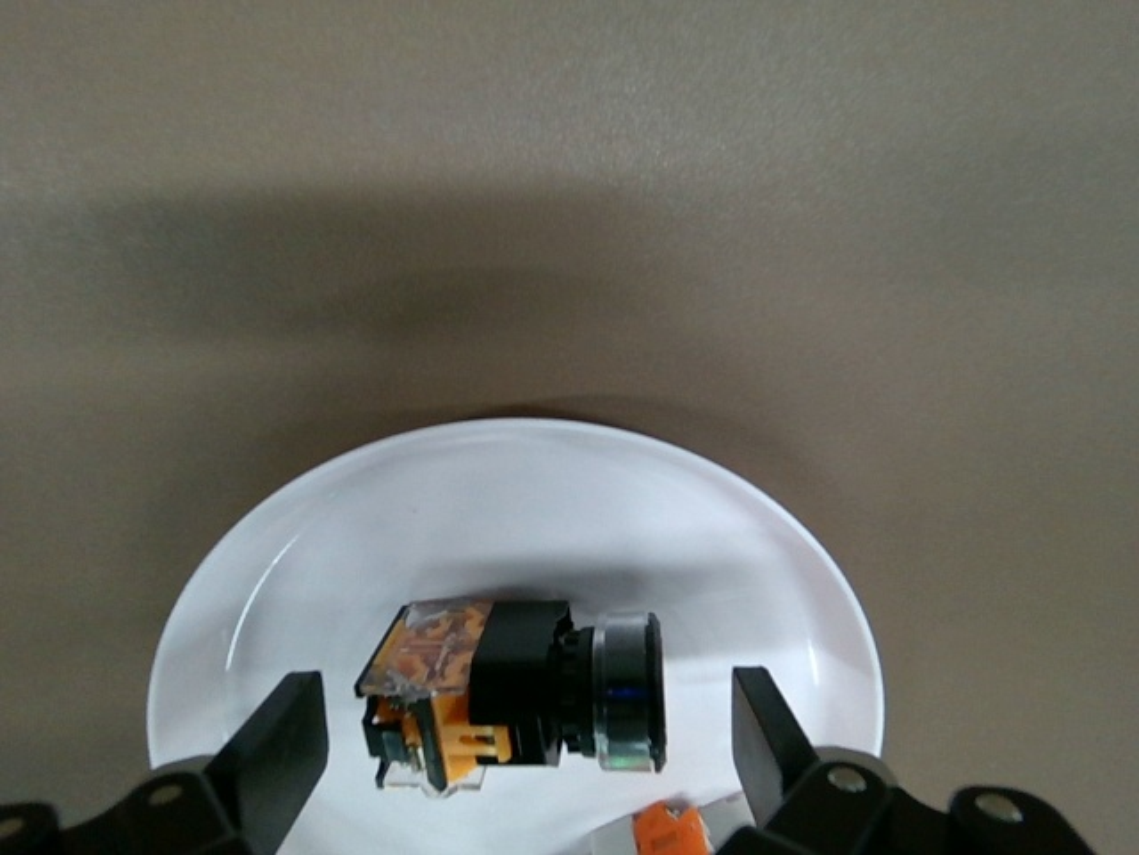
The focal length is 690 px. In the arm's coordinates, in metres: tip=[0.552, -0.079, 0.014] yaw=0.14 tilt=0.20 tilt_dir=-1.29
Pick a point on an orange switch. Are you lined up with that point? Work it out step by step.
Orange switch: at (516, 695)
Spot straight below the gripper: (528, 681)
Gap right in the picture ≈ -0.002 m
Gap up in the picture ≈ 0.006 m (as if seen from straight overhead; perspective puts the point's pixel below the landing spot)
Picture right, in the arm's axes = (cos(yaw), sin(yaw)) = (cos(0.14), sin(0.14)) = (0.990, 0.140)
Picture up, in the arm's axes = (-sin(yaw), cos(yaw)) = (-0.140, 0.990)
Move = gap right × picture right + gap up × picture up = -0.002 × (0.990, 0.140) + 0.006 × (-0.140, 0.990) = (-0.003, 0.006) m
Goal = tip + move = (0.552, -0.079) + (-0.003, 0.006) = (0.549, -0.073) m
Length of the move = √((-0.003)² + 0.006²) = 0.007 m
Lined up (within 0.02 m)? 0.007 < 0.02, so yes
